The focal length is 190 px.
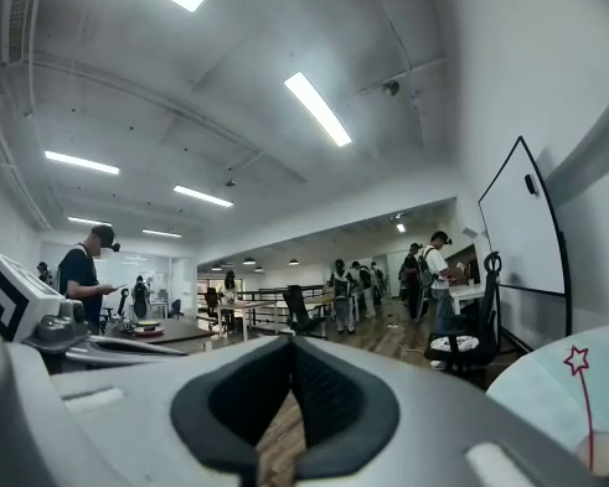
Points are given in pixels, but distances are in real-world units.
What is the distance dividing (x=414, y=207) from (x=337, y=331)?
118.49 inches

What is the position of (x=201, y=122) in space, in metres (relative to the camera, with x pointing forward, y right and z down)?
(2.240, -1.493, -1.803)

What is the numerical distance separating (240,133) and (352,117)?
178.9 centimetres

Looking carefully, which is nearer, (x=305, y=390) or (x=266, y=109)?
(x=305, y=390)

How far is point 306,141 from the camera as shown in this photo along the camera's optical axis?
3074mm

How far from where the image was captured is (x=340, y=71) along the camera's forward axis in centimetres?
164.1

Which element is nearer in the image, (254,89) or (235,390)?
(235,390)

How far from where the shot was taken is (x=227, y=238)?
226.18 inches

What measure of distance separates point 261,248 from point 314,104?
3779 mm

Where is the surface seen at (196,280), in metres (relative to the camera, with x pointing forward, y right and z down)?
(5.854, -3.735, 1.308)

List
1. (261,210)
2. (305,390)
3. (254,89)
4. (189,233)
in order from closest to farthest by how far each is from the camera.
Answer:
(305,390) → (254,89) → (261,210) → (189,233)

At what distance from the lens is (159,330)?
1.316 m

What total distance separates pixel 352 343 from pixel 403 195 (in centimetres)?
279.4

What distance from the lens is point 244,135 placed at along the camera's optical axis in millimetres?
2760

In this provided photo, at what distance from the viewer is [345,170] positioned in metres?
3.827

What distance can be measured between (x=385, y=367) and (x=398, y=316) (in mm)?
5651

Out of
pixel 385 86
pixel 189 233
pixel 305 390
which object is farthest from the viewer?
pixel 189 233

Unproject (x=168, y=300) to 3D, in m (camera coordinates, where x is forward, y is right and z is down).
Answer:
(5.289, -4.587, 1.956)

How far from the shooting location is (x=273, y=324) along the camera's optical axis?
4.665 metres

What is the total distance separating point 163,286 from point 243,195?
423.6 centimetres

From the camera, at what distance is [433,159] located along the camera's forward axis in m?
2.853

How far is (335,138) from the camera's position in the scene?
2.304 meters

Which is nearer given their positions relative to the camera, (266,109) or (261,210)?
(266,109)
